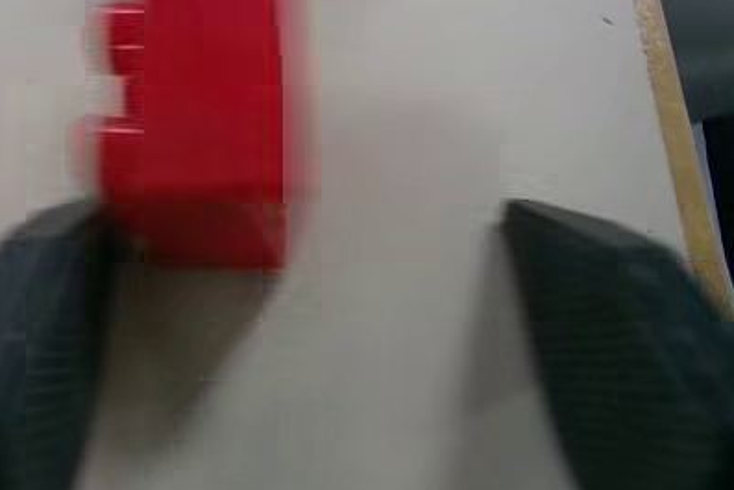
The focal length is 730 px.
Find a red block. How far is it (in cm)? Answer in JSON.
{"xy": [195, 156], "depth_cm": 8.0}
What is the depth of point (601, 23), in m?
0.120
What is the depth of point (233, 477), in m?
0.094
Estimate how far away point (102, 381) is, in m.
0.099
